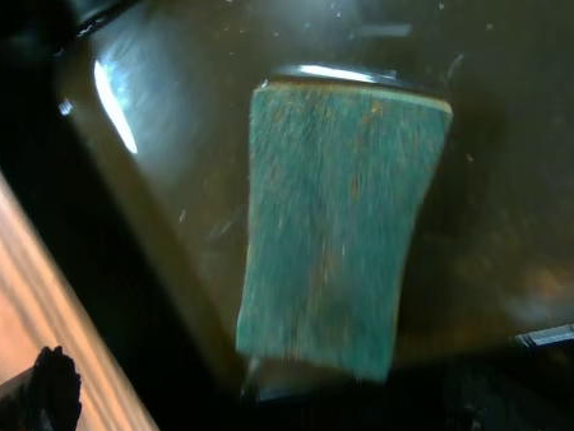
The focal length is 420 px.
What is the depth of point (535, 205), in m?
0.144
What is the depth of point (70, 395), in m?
0.094
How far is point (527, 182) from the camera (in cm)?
14.2
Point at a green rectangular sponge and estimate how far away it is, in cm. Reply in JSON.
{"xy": [343, 230], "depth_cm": 13.5}
